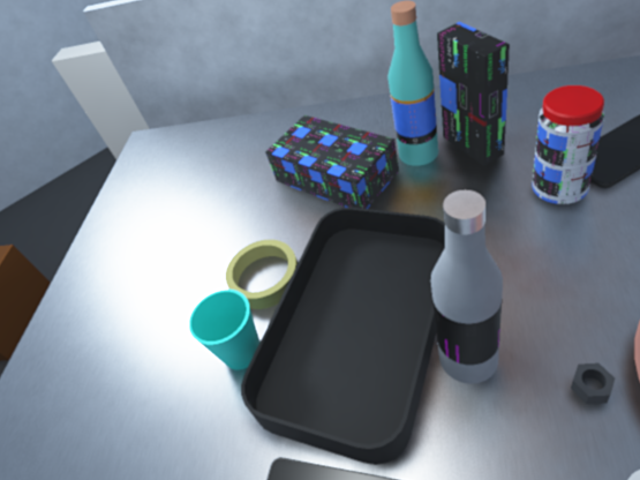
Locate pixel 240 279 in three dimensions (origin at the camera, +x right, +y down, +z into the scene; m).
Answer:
(-0.108, 0.053, 0.682)

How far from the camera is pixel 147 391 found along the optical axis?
600mm

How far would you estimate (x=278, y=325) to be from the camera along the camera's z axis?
23.13 inches

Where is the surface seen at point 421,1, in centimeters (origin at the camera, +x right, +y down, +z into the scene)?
(17.2, -40.6, 84.2)

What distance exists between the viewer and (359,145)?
2.344 ft

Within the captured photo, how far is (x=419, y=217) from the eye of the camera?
628mm

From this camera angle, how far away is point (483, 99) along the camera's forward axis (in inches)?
25.17

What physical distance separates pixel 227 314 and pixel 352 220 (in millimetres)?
207

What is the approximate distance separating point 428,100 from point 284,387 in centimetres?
41.2

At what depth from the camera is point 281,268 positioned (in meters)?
0.679

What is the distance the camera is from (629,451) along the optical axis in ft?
1.480

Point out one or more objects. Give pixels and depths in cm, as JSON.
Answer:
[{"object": "nut", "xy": [596, 374], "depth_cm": 49.0}, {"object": "jar", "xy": [567, 143], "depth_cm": 56.8}, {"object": "box", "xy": [334, 162], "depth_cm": 70.3}, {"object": "tray", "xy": [351, 336], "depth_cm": 58.4}]

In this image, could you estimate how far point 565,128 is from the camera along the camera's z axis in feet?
1.832
